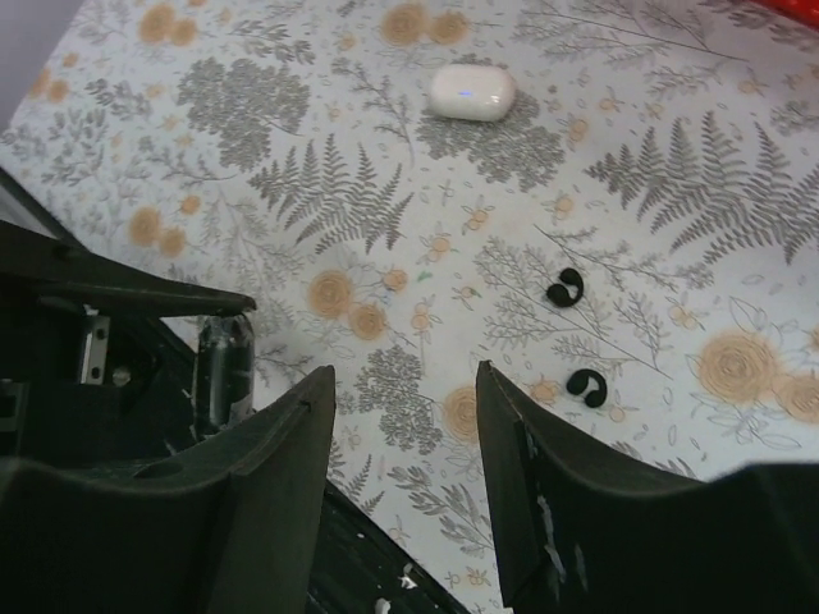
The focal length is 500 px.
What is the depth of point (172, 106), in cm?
49.4
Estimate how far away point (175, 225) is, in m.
0.470
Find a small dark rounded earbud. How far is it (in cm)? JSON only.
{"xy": [579, 383], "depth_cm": 33.2}
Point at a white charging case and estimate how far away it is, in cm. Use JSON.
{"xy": [467, 90], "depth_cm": 37.1}
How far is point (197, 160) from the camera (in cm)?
47.3
